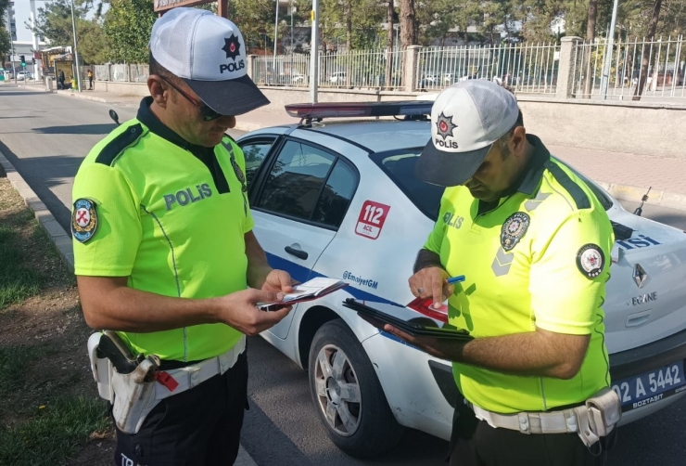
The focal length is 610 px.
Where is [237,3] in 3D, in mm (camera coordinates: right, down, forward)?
(-8462, -18452, 49312)

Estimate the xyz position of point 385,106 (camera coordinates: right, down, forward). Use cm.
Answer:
(27, -81, 394)

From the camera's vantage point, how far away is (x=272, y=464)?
3.04 m

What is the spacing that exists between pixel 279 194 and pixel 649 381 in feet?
7.50

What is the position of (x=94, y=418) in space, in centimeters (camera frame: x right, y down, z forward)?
(-126, 94, 311)

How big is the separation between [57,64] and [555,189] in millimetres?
57693

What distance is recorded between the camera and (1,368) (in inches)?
143

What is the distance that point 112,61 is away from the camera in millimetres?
48000

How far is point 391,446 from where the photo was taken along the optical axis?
9.64 ft

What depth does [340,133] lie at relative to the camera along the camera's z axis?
3676mm

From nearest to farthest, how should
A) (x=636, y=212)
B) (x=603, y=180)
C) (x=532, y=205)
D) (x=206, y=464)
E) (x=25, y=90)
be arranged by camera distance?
(x=532, y=205), (x=206, y=464), (x=636, y=212), (x=603, y=180), (x=25, y=90)

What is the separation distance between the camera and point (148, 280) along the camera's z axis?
1.72 metres

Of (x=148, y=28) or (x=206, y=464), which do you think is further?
(x=148, y=28)

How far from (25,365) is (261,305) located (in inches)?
109

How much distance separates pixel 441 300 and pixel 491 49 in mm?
14786

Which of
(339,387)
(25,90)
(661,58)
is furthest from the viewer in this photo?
(25,90)

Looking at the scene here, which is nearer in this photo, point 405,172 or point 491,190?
point 491,190

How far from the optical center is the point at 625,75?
13656 millimetres

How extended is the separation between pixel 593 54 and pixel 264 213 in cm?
1288

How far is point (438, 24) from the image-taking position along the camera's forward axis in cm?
6175

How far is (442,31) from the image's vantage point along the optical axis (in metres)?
62.0

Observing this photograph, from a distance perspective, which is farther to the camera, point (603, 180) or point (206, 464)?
point (603, 180)

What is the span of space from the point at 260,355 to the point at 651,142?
11.3m
